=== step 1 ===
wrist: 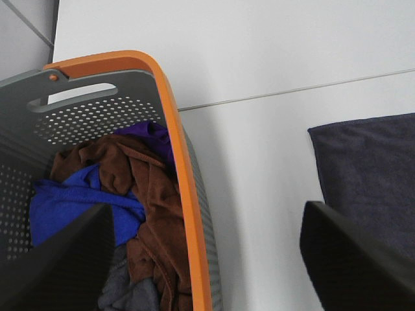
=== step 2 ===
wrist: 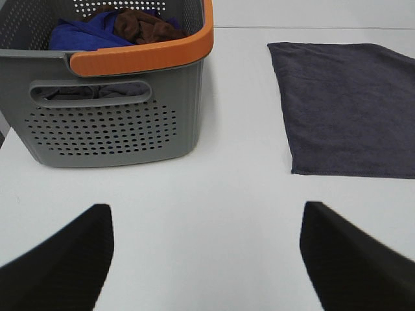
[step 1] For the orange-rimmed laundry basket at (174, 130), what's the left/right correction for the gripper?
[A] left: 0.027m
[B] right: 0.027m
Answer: [A] left: 0.027m
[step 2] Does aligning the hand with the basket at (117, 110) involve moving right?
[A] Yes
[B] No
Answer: [B] No
